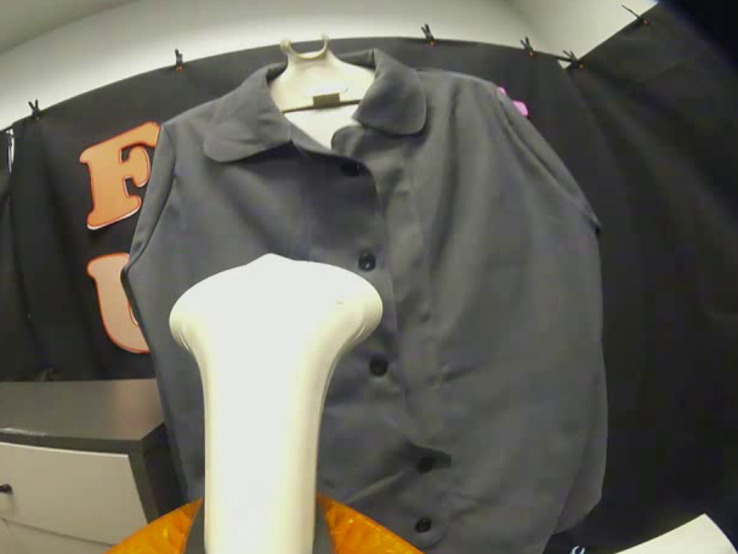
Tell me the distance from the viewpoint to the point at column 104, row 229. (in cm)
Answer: Roughly 96cm
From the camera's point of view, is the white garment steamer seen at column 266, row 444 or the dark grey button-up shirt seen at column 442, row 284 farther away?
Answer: The dark grey button-up shirt
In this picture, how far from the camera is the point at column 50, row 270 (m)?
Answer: Roughly 0.96m
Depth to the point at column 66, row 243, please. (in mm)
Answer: Roughly 967mm
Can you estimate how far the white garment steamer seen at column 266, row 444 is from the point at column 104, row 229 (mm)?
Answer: Roughly 1137mm
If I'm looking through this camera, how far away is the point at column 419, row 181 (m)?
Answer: Roughly 0.36m
